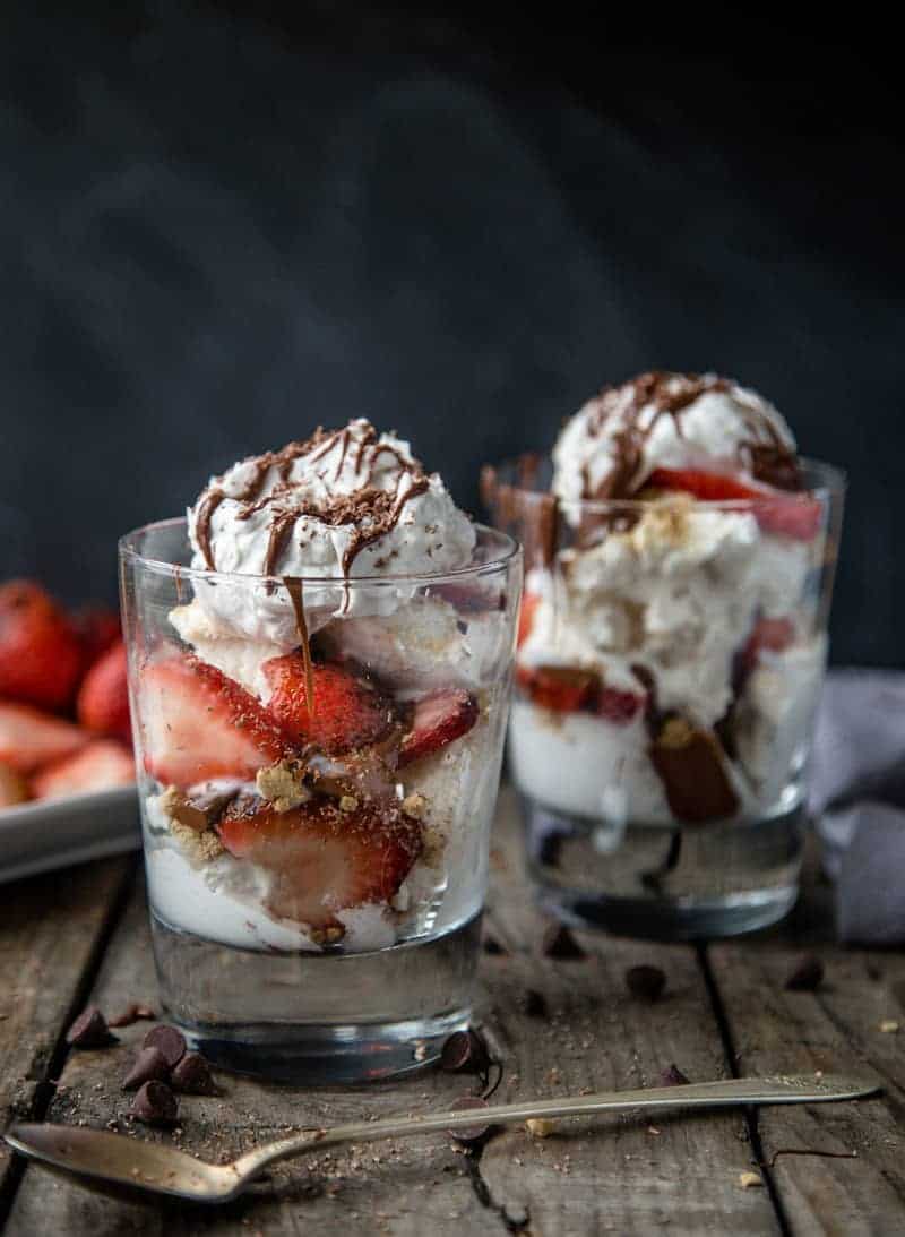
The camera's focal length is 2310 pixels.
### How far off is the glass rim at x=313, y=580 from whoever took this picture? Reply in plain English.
455 mm or so.

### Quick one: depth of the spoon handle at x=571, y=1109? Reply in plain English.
Depth: 465 mm.

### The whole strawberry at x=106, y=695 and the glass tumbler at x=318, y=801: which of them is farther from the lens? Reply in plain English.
The whole strawberry is further away.

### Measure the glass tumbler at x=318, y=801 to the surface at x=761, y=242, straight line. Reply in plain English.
Approximately 319 mm.

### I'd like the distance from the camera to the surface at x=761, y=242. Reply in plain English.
About 713 mm.

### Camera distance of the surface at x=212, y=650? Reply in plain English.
Somewhere near 472 mm.

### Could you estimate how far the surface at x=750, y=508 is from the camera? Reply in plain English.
That's 554 mm.

